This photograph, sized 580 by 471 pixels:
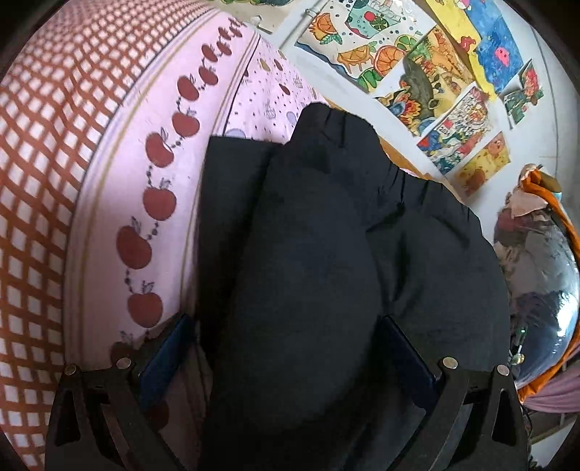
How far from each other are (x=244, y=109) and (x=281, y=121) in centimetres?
4.9

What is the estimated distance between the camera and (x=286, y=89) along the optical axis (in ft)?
0.671

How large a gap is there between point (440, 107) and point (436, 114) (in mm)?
34

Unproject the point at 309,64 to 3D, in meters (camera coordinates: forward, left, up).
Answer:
(0.417, -0.057, 0.472)

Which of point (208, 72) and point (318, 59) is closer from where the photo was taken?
point (208, 72)

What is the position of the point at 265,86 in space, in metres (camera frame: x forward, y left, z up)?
(0.168, 0.019, 0.154)

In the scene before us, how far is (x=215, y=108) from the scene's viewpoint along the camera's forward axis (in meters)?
0.116

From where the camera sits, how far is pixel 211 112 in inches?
4.46

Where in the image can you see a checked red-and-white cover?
[40,145]

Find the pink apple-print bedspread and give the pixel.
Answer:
[152,203]

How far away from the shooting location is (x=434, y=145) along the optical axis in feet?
2.070

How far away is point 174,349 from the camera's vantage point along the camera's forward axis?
7.9 centimetres

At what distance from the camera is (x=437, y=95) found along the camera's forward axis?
456 mm

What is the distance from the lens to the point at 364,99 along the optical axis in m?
0.504

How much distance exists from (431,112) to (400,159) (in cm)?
22.1

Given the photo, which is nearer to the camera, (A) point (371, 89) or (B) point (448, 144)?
(A) point (371, 89)

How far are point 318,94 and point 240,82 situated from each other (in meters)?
0.231

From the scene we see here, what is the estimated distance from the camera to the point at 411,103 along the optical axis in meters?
0.502

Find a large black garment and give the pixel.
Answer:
(319, 232)
